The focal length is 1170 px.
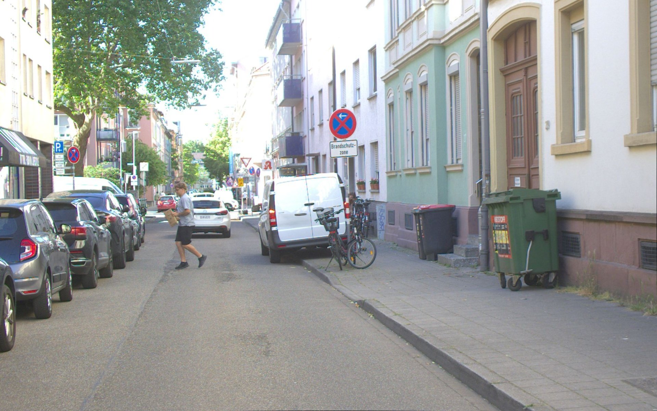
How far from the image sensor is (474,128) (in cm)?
2244

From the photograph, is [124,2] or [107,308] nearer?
[107,308]

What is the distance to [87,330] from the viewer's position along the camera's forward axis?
536 inches

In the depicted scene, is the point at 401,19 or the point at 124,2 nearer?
the point at 401,19

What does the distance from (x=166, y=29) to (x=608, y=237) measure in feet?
187

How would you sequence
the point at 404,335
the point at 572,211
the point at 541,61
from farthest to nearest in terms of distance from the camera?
the point at 541,61 > the point at 572,211 > the point at 404,335

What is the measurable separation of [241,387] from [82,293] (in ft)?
28.0

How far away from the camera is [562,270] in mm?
15509

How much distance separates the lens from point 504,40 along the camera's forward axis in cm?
1966

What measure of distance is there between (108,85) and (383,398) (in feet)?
203

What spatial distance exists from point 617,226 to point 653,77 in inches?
77.8

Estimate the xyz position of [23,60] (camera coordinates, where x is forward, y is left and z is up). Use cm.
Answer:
(4083, 1054, 487)

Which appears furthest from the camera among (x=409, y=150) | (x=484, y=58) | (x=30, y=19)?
(x=30, y=19)

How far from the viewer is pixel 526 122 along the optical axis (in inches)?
761

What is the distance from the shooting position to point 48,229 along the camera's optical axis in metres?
15.1

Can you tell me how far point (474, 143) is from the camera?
73.5ft

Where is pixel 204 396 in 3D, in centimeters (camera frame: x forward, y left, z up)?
(897, 94, -148)

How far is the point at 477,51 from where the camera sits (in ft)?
72.3

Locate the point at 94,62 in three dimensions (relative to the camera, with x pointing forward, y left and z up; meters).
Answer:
(65.80, 13.03, 7.76)

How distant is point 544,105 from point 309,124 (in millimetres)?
45166

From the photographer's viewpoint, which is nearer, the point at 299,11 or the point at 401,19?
the point at 401,19

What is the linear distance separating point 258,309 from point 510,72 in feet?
22.1

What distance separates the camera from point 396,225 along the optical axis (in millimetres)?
32069
